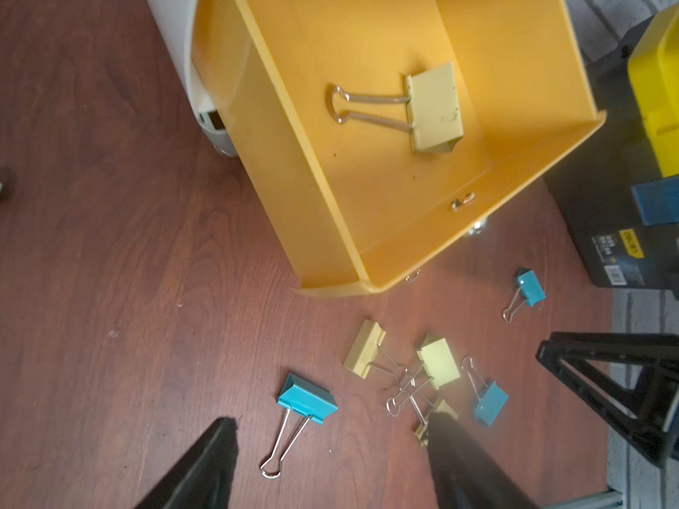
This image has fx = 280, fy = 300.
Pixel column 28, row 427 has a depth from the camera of 17.9 cm.
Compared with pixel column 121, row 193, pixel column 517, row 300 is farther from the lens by 21.7 cm.
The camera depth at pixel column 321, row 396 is 25.7 cm.
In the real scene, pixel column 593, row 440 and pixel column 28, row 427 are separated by 77.3 cm, point to point.
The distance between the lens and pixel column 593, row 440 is 51.7 cm.
